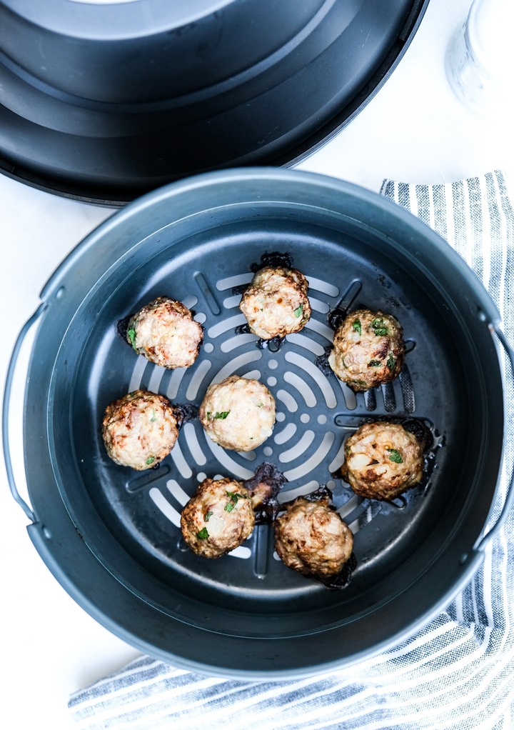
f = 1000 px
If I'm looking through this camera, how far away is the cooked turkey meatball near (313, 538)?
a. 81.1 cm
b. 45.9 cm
b
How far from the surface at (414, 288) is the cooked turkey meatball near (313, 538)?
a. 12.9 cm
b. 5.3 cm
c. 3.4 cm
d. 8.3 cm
a
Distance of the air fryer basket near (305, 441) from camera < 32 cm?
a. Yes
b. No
b
